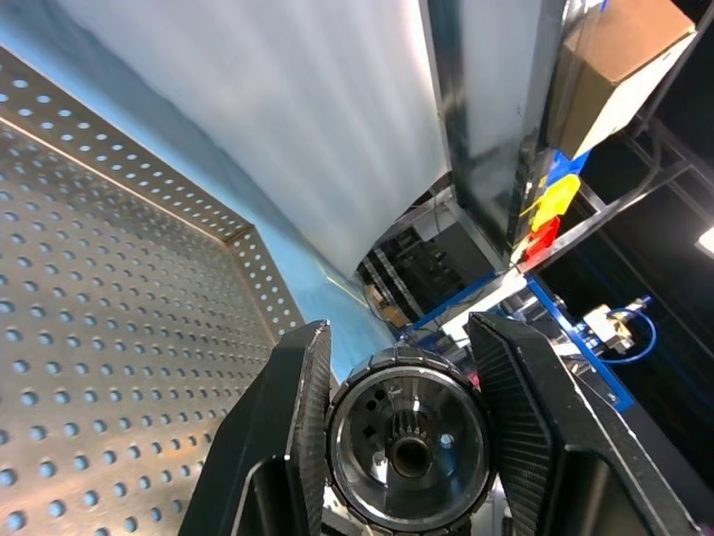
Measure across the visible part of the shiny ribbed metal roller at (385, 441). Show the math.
Actual span ≈ 3.1 cm
Endpoints: (328, 444), (490, 437)
Apparent span = √((490 - 328)² + (444 - 437)²) = 162 px
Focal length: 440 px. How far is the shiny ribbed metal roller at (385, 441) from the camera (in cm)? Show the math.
Distance = focal length × actual span / apparent span = 440 × 3.1 / 162 = 8.4 cm
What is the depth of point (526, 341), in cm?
7.8
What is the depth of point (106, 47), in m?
0.488
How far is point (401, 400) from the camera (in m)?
0.088
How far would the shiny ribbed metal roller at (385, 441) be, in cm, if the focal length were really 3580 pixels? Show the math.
Distance = focal length × actual span / apparent span = 3580 × 3.1 / 162 = 68.5 cm
